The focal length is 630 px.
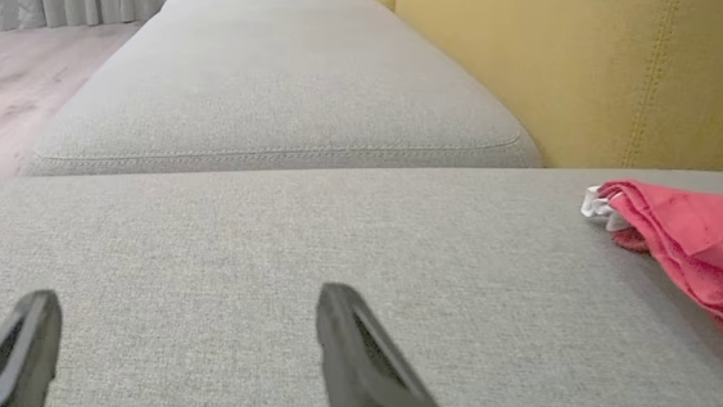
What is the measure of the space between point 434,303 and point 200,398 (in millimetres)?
124

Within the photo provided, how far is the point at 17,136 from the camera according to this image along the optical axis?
1745 millimetres

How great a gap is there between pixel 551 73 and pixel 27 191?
56.9 centimetres

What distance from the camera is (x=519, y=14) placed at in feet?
2.864

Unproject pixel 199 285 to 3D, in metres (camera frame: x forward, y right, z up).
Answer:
(0.309, -0.079, -0.041)

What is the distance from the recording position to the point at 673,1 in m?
0.618

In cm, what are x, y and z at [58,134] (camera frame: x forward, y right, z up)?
(66.8, -33.5, 8.2)

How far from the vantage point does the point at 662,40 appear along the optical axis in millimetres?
631

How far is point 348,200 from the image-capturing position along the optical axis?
0.425 metres

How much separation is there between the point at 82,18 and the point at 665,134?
11.968 ft

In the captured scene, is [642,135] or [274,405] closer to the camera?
[274,405]

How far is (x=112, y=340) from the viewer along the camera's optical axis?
263 mm

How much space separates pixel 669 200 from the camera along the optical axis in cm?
33.8

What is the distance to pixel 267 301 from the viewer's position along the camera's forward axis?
0.302m

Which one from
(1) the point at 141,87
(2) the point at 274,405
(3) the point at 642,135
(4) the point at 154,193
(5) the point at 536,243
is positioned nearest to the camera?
(2) the point at 274,405

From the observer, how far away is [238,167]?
656mm

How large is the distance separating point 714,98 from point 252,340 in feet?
1.699

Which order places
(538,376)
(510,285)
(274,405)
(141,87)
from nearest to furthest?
(274,405)
(538,376)
(510,285)
(141,87)

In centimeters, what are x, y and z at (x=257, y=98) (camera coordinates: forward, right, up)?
(72.7, -11.6, 11.9)

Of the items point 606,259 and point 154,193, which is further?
point 154,193

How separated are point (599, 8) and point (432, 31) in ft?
2.054

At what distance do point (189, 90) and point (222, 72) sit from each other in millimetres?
74
